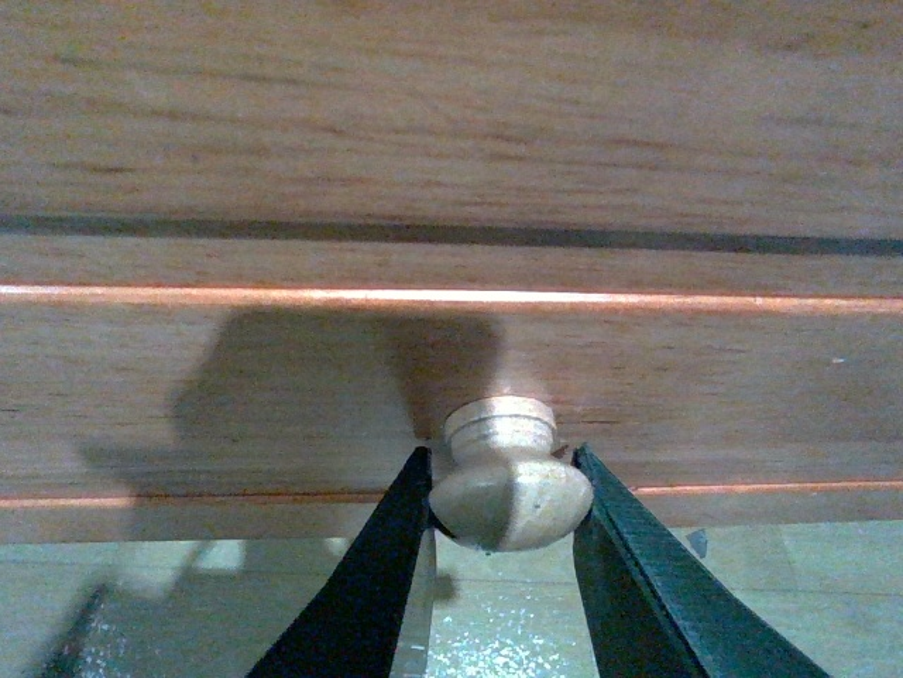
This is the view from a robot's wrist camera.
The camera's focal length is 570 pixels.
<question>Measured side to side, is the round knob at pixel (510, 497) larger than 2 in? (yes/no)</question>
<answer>no</answer>
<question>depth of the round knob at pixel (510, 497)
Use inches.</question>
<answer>3.0</answer>
